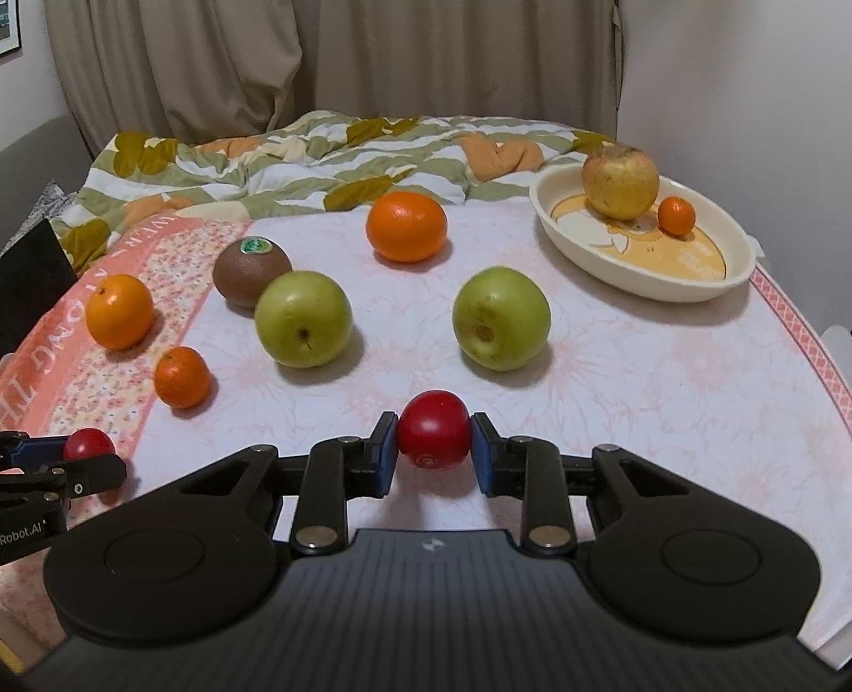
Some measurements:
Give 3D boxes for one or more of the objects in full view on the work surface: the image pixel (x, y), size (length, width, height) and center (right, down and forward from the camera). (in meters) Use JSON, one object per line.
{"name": "green apple", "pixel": [501, 319], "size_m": [0.042, 0.037, 0.047], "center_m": [0.038, -0.007, 0.200]}
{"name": "green apple", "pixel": [303, 319], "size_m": [0.051, 0.036, 0.047], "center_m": [-0.064, -0.008, 0.208]}

